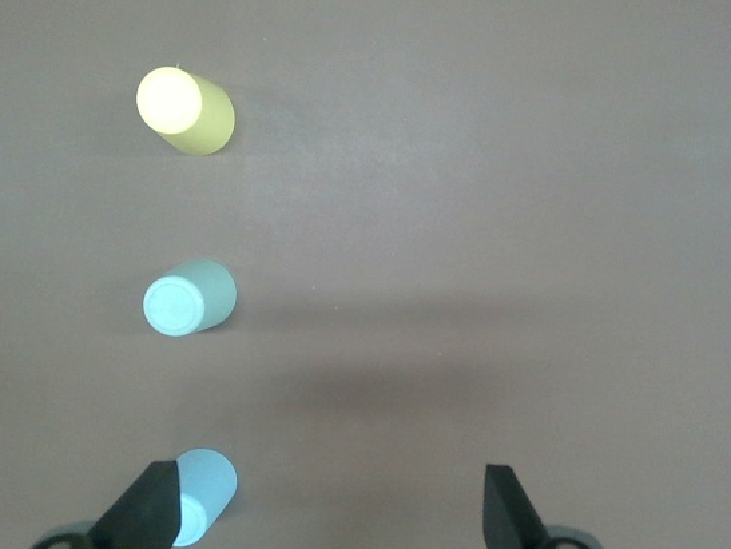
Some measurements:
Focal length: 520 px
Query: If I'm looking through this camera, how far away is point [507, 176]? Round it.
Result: 54 cm
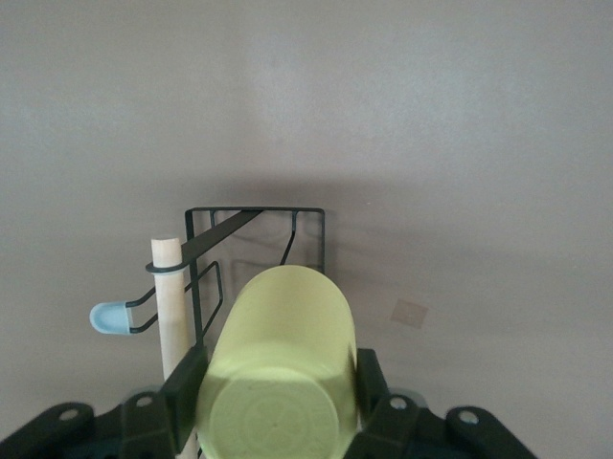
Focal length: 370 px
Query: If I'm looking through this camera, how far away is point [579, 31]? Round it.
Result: 28 cm
